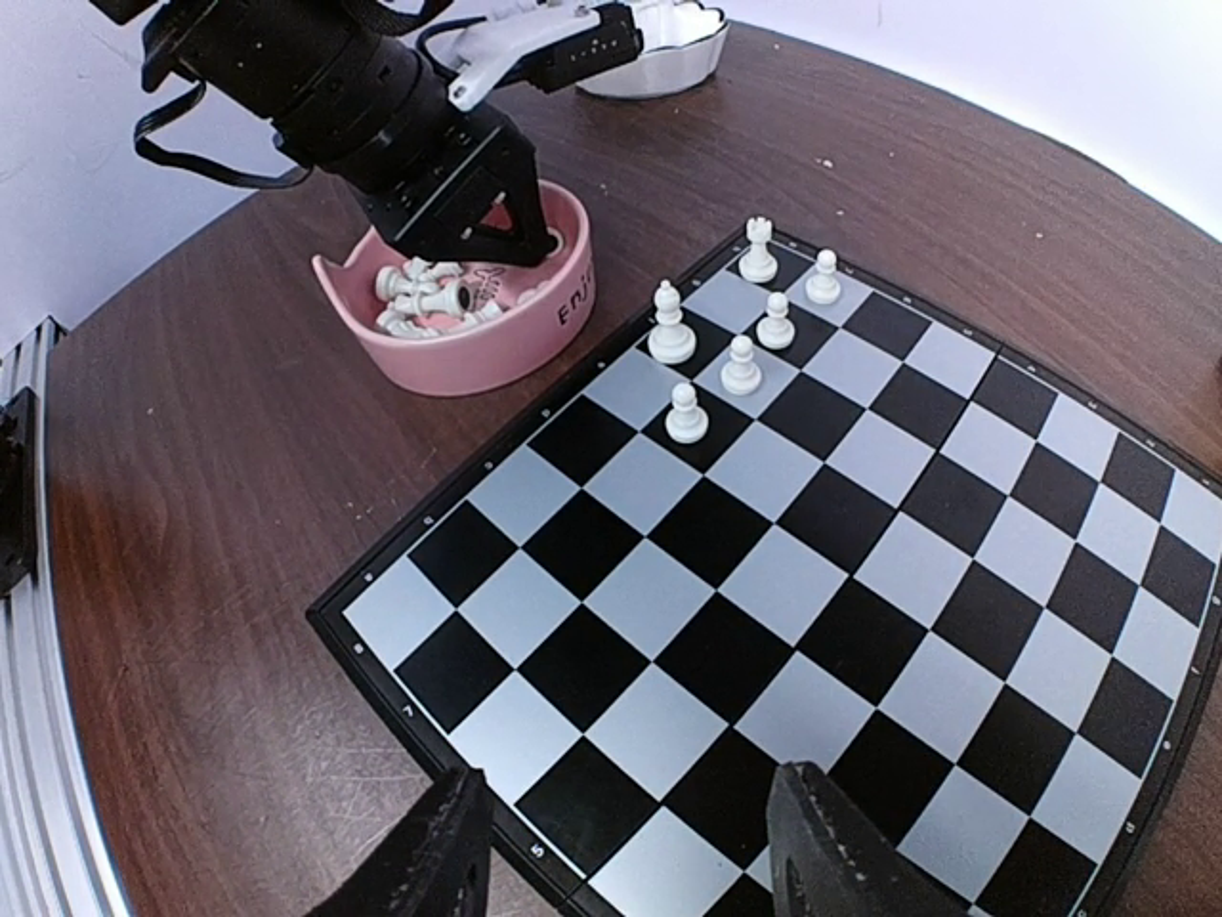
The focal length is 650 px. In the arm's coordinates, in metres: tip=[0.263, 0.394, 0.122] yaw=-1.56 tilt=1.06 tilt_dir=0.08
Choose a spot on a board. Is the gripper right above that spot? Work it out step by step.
Board: pixel (923, 574)
Going straight down, the gripper lands at: (676, 831)
Gap right in the picture ≈ 0.088 m
Gap up in the picture ≈ 0.075 m
Picture right, in the arm's axes = (cos(yaw), sin(yaw)) = (cos(-1.56), sin(-1.56)) = (0.011, -1.000)
Picture up, in the arm's axes = (-sin(yaw), cos(yaw)) = (1.000, 0.011)
Move = gap right * picture right + gap up * picture up = 0.088 * (0.011, -1.000) + 0.075 * (1.000, 0.011) = (0.076, -0.087) m
Goal = tip + move = (0.263, 0.394) + (0.076, -0.087) = (0.339, 0.307) m
Distance to move = sqrt(0.076^2 + (-0.087)^2) = 0.116 m
Lined up (within 0.02 m)? 0.116 >= 0.02, so no
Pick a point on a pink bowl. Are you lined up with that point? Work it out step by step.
Pink bowl: pixel (545, 300)
Going straight down, the gripper lands at: (676, 831)
Gap right in the picture ≈ -0.042 m
Gap up in the picture ≈ 0.204 m
Picture right, in the arm's axes = (cos(yaw), sin(yaw)) = (cos(-1.56), sin(-1.56)) = (0.011, -1.000)
Picture up, in the arm's axes = (-sin(yaw), cos(yaw)) = (1.000, 0.011)
Move = gap right * picture right + gap up * picture up = -0.042 * (0.011, -1.000) + 0.204 * (1.000, 0.011) = (0.204, 0.044) m
Goal = tip + move = (0.263, 0.394) + (0.204, 0.044) = (0.467, 0.438) m
Distance to move = sqrt(0.204^2 + 0.044^2) = 0.209 m
Lined up (within 0.02 m)? 0.209 >= 0.02, so no
